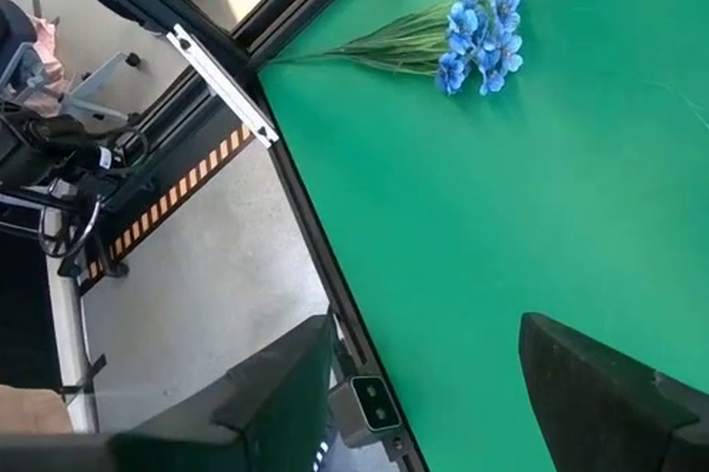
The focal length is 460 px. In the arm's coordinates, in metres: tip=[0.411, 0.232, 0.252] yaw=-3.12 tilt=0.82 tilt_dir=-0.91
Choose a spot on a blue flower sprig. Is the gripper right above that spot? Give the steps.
Blue flower sprig: pixel (484, 40)
Going straight down, the gripper lands at: (605, 364)
Offset right in the image ~ -0.056 m
Offset up in the image ~ 0.253 m
Image right, in the arm's axes = (cos(yaw), sin(yaw)) = (cos(-3.12), sin(-3.12)) = (-1.000, -0.022)
Image up, in the arm's axes = (-sin(yaw), cos(yaw)) = (0.022, -1.000)
Move = offset right * image right + offset up * image up = -0.056 * (-1.000, -0.022) + 0.253 * (0.022, -1.000) = (0.062, -0.252) m
Target = tip + move = (0.411, 0.232) + (0.062, -0.252) = (0.473, -0.020) m
Length of the move = sqrt(0.062**2 + (-0.252)**2) = 0.260 m
Lined up (within 0.02 m)? 0.260 >= 0.02, so no
